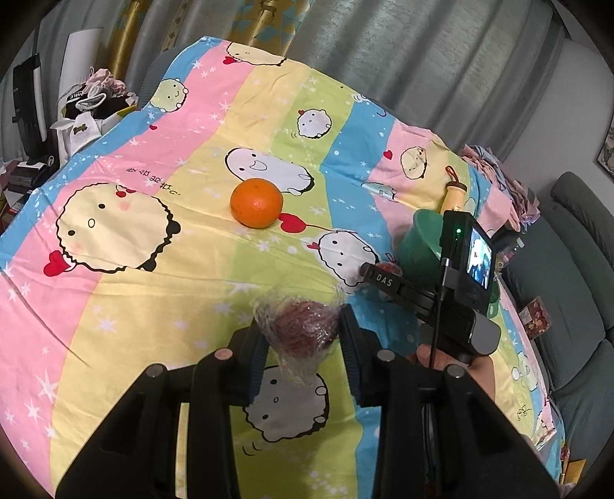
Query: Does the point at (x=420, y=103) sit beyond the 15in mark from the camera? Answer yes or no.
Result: yes
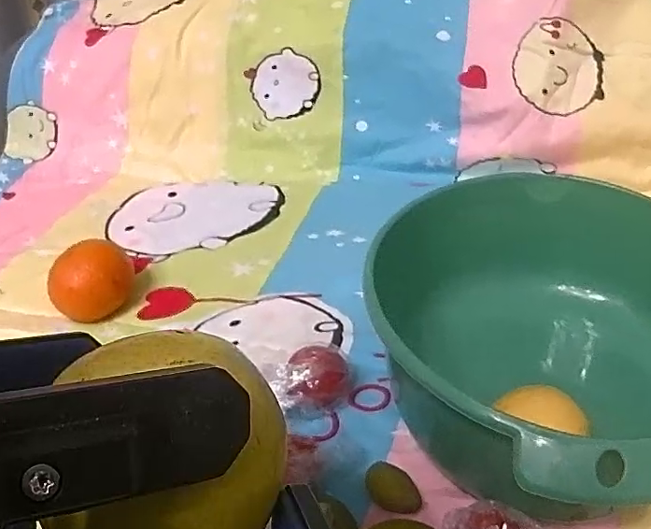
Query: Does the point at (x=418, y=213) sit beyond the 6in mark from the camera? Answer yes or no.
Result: yes
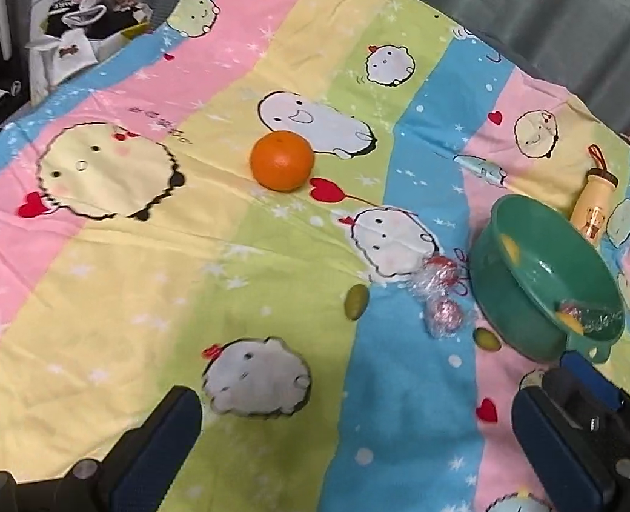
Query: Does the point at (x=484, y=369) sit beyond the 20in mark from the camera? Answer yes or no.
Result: no
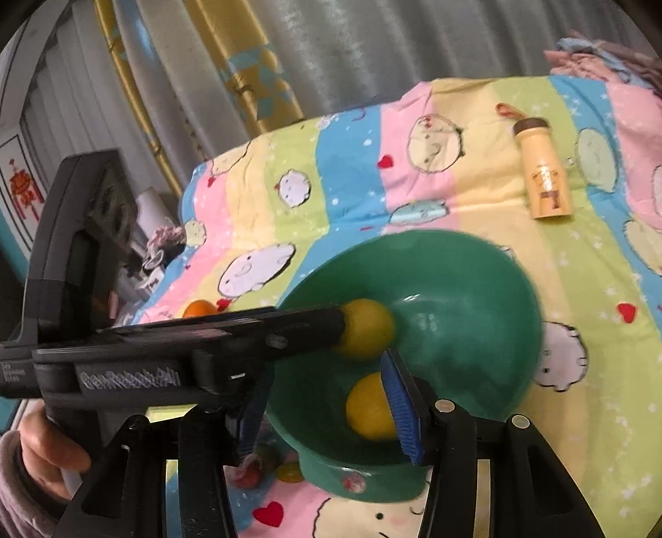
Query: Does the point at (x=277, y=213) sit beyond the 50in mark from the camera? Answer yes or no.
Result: no
